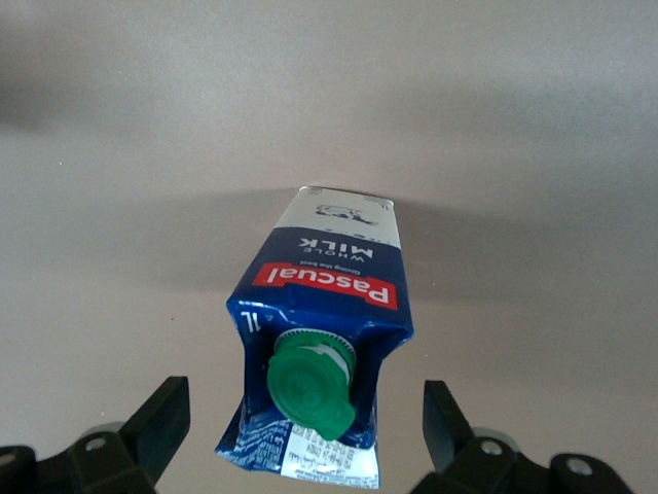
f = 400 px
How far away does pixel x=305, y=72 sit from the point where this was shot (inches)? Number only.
11.4
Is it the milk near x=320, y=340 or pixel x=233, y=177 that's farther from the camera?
pixel x=233, y=177
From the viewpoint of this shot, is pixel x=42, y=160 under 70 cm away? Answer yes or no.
yes
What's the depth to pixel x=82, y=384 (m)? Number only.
0.415
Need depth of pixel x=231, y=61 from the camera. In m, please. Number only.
0.290
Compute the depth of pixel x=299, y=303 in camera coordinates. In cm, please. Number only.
14.9
